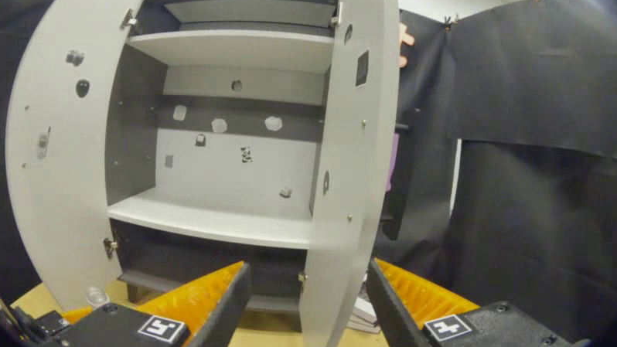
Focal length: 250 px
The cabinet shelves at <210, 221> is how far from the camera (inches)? 20.4 inches
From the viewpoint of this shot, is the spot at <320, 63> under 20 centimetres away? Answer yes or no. no
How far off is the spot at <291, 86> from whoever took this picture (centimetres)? 64.4 centimetres
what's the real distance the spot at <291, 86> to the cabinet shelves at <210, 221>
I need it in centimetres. 44.9 centimetres
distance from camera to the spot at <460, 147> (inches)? 38.9 inches
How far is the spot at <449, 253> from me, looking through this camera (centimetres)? 93.6 centimetres
